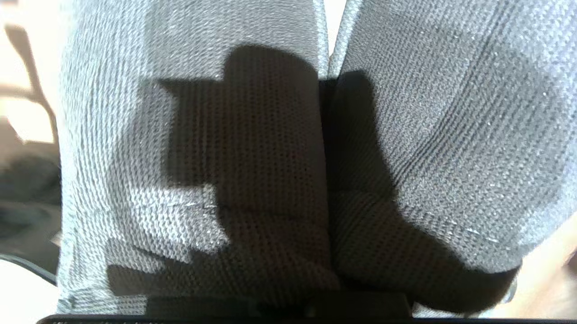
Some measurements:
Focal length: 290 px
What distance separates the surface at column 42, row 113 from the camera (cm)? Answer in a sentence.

Relative to the camera, the surface at column 42, row 113 sits at a depth of 42.7 centimeters.

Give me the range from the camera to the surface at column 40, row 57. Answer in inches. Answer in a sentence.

The surface at column 40, row 57 has a depth from the camera of 15.7 inches.

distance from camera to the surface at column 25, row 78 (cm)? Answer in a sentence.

From the lens, the surface at column 25, row 78 is about 40.8 centimeters away.

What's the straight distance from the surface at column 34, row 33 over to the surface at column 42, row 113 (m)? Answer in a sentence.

Going straight from the surface at column 34, row 33 to the surface at column 42, row 113 covers 0.111 meters.

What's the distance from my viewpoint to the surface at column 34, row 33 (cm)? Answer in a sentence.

From the lens, the surface at column 34, row 33 is about 38.6 centimeters away.

